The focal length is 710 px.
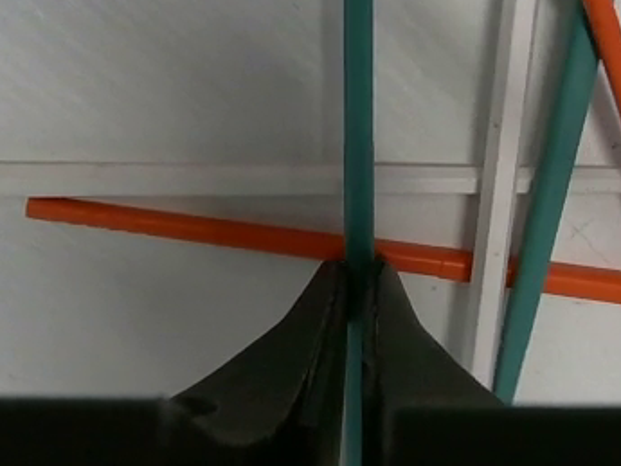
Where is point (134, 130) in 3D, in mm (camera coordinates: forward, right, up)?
(141, -34, 20)

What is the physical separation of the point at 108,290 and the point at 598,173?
108mm

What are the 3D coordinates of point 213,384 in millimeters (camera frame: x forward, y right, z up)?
(86, -11, -18)

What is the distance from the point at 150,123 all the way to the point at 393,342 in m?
0.071

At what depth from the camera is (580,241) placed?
0.494ft

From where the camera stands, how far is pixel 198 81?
13.6cm

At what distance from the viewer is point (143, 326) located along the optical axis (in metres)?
0.164

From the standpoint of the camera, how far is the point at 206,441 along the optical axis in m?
0.043

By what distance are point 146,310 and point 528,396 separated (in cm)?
9.3

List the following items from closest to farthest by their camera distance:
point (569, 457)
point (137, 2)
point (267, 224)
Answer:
point (569, 457) → point (137, 2) → point (267, 224)

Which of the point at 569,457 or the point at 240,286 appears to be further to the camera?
the point at 240,286

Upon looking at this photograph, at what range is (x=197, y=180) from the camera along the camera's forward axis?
0.477 feet

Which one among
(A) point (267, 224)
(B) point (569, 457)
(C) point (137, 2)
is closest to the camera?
(B) point (569, 457)

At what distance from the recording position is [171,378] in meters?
0.171

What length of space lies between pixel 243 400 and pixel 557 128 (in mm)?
87

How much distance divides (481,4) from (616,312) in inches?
3.15

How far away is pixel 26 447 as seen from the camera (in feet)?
0.114

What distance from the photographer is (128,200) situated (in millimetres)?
149

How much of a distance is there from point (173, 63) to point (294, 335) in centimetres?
6.1

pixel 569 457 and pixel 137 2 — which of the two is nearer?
pixel 569 457

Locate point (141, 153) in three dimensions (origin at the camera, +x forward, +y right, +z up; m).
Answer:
(0.144, -0.033, 0.016)

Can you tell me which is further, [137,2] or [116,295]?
[116,295]

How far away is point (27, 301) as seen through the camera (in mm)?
162
